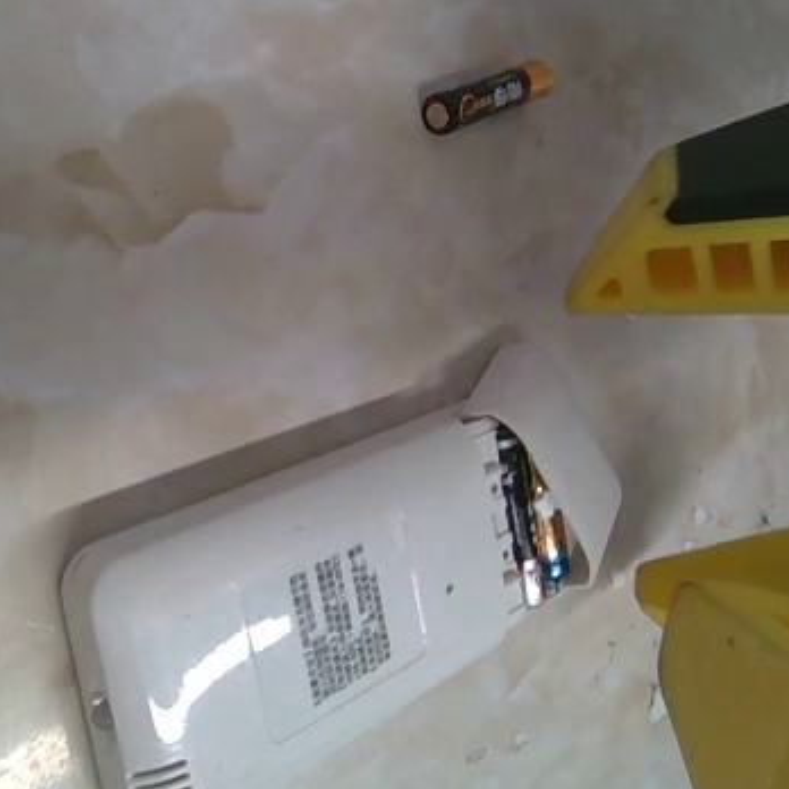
Picture this frame reflected across its vertical center line. On which side of the remote, left or right, does the loose battery @ column 484, row 103 land?
a) right
b) left
b)
Sweeping a sheet leftward across the whole view, which ends up covered last: the remote or the loose battery @ column 484, row 103?
a) the remote
b) the loose battery
a)
